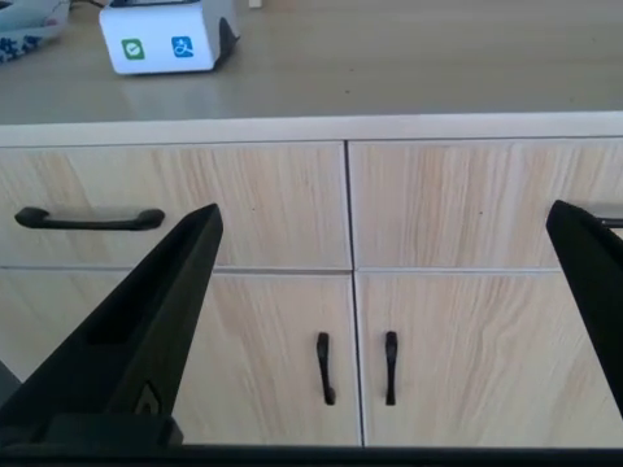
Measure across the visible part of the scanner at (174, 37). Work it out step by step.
Real size ~ 11.6 cm
Opposite edges: (104, 37), (238, 37)
Size in pixels = 238 - 104 = 134 px
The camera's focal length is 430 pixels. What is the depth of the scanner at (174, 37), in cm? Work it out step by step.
Distance = focal length * real size / size in pixels = 430 * 11.6 / 134 = 37.2 cm
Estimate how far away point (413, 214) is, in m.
0.341
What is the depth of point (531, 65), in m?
0.357
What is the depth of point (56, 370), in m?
0.069
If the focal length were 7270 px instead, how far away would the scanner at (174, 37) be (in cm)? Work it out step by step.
Distance = focal length * real size / size in pixels = 7270 * 11.6 / 134 = 629.3 cm
